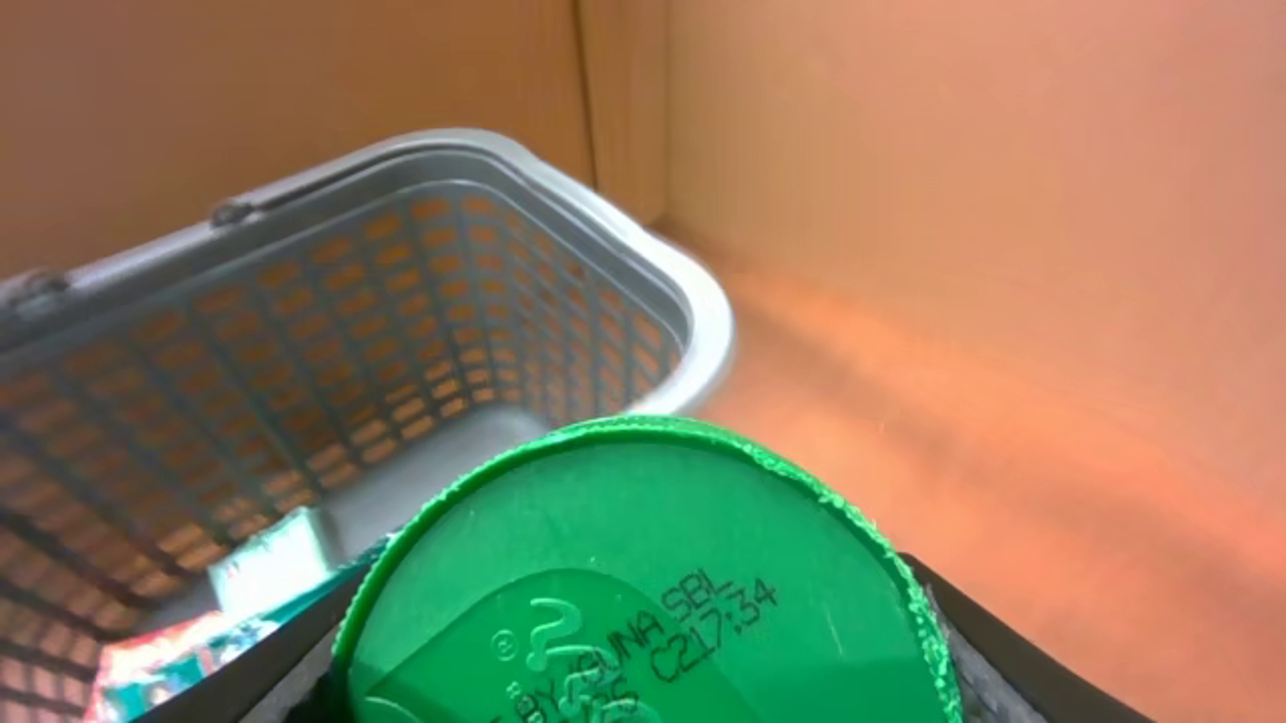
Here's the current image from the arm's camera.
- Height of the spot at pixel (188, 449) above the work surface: 0.161 metres
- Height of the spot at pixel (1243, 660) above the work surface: 0.000 metres
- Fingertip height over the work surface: 0.402 metres
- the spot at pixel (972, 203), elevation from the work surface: 0.184 metres
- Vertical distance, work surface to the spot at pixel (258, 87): 0.320 metres
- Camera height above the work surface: 0.494 metres
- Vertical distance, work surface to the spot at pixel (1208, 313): 0.165 metres
